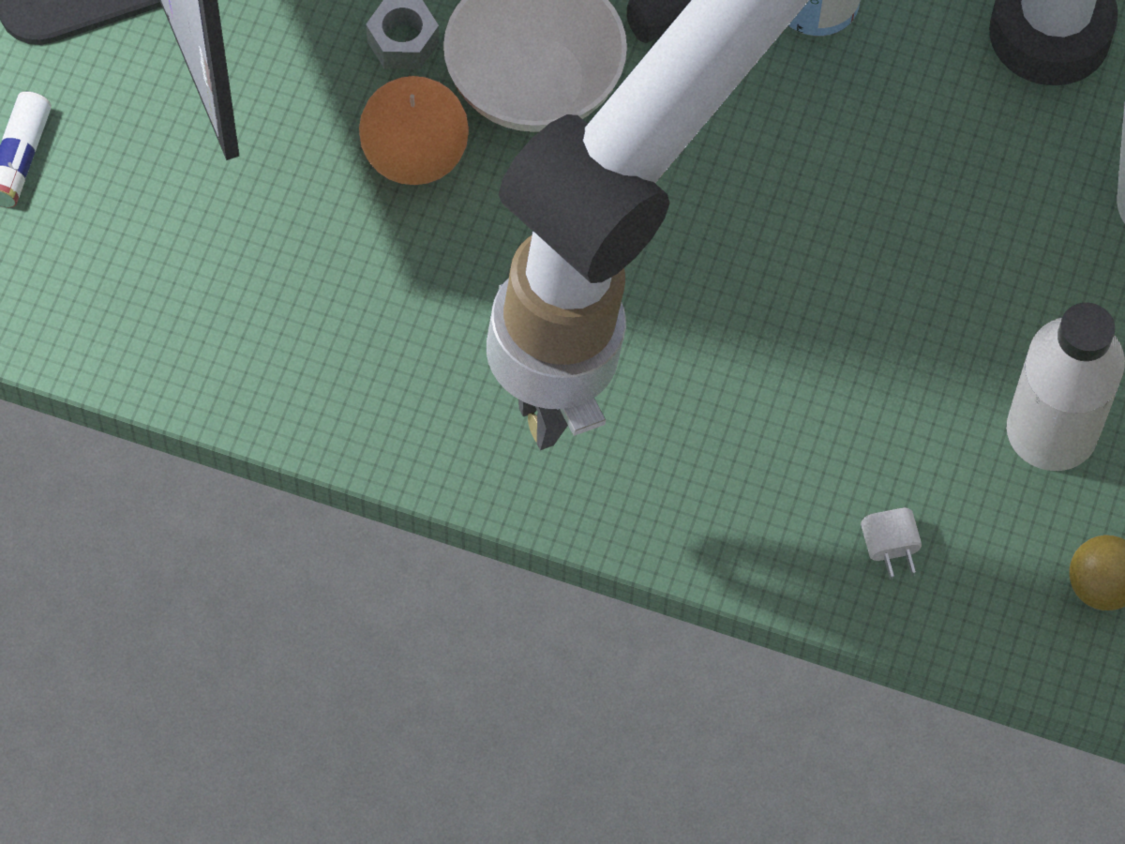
Of the pair the spot at pixel column 222, row 645 and the charger located at column 892, row 536, the one farther out is the spot at pixel column 222, row 645.
The ball located at column 1100, row 572 sits 190cm from the camera.
The distance from the camera to the bottle located at column 1066, row 388 comes out to 188cm.
The bottle located at column 1066, row 388 lies at a distance from the charger located at column 892, row 536 of about 13cm.
Depth comparison of the spot at pixel column 493, row 369 and the spot at pixel column 580, row 107: the farther is the spot at pixel column 580, row 107.
The z-distance from the camera to the battery located at column 21, row 143 is 203cm.
